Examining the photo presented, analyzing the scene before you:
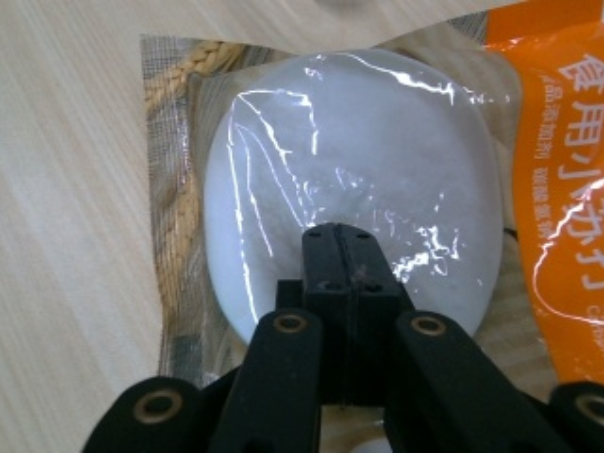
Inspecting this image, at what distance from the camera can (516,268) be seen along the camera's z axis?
12.4cm

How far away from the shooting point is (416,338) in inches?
2.68

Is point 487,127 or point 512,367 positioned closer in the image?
point 512,367

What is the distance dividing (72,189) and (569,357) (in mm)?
165

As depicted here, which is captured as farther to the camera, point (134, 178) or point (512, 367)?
point (134, 178)

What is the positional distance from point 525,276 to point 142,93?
5.74 inches

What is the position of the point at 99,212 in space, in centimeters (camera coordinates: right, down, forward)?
(-7.1, -0.5, 14.1)

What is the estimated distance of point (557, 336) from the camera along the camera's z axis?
11.5 cm

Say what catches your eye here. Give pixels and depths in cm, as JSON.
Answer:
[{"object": "bun pack", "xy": [348, 178], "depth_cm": 12.9}]

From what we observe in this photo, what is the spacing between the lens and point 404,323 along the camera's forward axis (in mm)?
73

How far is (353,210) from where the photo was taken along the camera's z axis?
0.416 feet

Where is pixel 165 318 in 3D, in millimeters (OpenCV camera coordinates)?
(-45, 30, 133)

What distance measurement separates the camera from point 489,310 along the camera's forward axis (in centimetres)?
11.9

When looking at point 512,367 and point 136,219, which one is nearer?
point 512,367

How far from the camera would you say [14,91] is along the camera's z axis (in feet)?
0.502

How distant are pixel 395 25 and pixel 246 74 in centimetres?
6.4

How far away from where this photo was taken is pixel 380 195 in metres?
0.128
